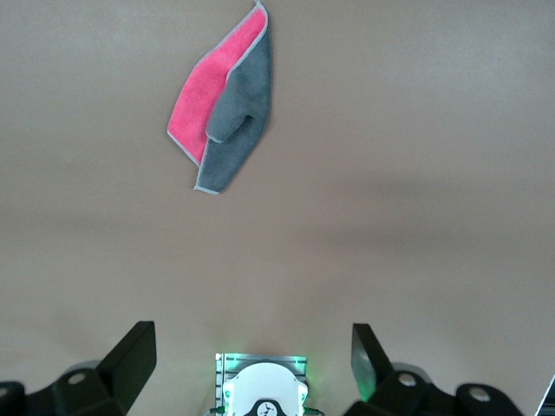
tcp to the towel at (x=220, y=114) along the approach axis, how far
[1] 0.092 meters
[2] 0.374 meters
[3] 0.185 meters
2
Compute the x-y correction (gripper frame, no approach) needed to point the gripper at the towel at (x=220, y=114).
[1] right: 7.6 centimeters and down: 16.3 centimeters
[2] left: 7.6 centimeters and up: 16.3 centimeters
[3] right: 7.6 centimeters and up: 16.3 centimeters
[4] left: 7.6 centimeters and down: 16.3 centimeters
2
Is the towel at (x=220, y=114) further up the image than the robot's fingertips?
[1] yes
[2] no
1
